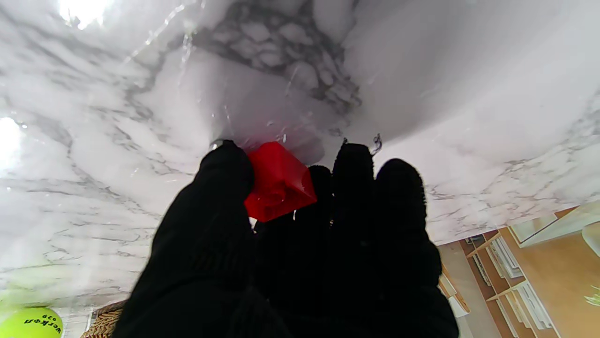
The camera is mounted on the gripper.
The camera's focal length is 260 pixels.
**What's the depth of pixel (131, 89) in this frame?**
8.2 cm

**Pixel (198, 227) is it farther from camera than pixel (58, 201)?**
Nope

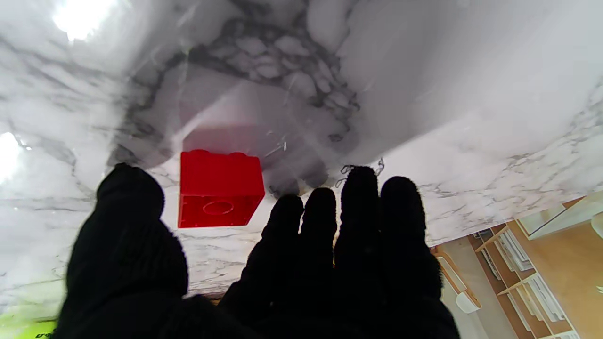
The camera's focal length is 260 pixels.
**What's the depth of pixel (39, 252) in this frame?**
15.7 cm

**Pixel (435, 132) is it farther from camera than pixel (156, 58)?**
Yep

